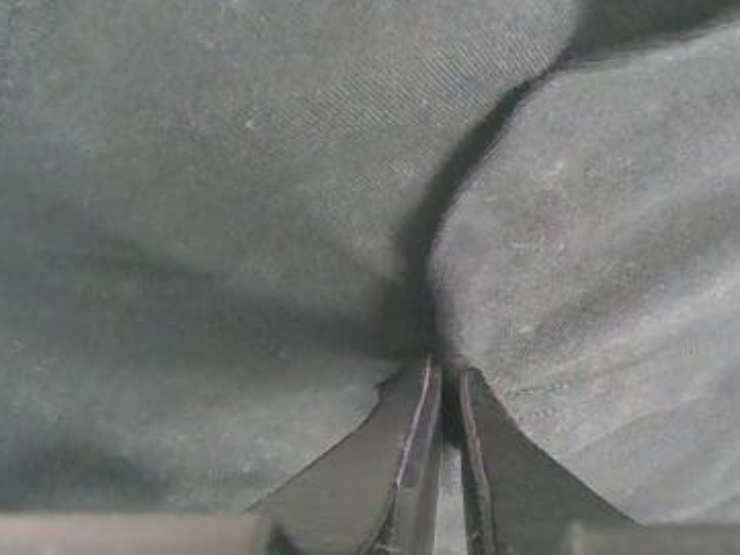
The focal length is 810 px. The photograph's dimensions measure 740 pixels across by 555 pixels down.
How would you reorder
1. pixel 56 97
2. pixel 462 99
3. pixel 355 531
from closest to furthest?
pixel 355 531
pixel 56 97
pixel 462 99

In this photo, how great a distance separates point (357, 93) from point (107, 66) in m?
0.033

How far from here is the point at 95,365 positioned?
12.4 centimetres

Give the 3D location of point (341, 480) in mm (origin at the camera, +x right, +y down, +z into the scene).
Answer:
(-3, 22, 90)

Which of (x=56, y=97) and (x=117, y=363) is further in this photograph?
(x=117, y=363)

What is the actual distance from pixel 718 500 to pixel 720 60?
157mm

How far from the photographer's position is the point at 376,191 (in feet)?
0.405

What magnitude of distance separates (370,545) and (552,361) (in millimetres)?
91

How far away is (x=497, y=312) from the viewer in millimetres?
142

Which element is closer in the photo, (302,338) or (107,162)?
(107,162)

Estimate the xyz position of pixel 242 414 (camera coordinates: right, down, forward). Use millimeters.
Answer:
(-21, 23, 140)

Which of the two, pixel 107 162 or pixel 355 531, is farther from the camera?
pixel 107 162

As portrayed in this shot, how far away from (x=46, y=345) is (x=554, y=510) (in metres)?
0.077

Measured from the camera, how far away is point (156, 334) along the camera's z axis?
4.93 inches

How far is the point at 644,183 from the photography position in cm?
13.8

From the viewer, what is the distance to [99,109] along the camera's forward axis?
10.1 cm

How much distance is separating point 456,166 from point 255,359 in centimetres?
4.5

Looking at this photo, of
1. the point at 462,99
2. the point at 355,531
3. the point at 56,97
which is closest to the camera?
the point at 355,531

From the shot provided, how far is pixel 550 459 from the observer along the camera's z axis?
3.70 inches

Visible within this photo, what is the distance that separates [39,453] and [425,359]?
0.209 ft

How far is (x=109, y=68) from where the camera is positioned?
99 millimetres

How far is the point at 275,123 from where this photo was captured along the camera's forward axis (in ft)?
0.365

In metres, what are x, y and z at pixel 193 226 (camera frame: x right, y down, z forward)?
(-0.024, -0.007, 0.116)
